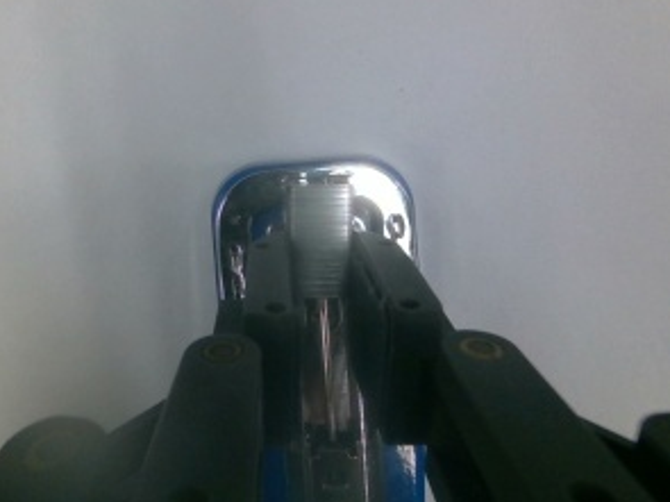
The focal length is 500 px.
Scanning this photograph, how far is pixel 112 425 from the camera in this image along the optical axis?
0.473 ft

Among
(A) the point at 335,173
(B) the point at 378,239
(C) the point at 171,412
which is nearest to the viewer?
(C) the point at 171,412

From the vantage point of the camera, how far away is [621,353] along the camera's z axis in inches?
6.03

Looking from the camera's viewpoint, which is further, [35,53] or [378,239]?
[35,53]

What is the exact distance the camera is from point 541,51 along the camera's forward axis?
0.149m

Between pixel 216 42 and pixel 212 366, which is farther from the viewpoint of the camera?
pixel 216 42

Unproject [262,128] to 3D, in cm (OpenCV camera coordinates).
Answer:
(-2.2, -3.6, 14.4)

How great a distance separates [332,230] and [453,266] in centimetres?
6.3

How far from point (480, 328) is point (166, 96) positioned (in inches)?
4.54

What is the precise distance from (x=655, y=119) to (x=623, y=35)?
0.085ft

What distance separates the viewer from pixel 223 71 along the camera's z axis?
0.143 m

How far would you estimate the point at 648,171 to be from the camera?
15.2cm

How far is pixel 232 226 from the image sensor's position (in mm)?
129

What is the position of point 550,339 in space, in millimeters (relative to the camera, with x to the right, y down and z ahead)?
(62, 26, 152)

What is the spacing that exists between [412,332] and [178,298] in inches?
3.56

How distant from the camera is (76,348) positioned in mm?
143

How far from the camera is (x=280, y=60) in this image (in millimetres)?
144

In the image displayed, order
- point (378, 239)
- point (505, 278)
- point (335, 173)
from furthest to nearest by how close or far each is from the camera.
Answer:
1. point (505, 278)
2. point (335, 173)
3. point (378, 239)

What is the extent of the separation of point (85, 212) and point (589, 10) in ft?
0.522

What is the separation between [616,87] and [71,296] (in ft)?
0.563

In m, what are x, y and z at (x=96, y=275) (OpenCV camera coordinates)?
(-0.072, 0.008, 0.142)

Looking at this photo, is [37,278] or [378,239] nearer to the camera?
[378,239]

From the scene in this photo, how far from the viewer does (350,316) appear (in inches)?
3.77
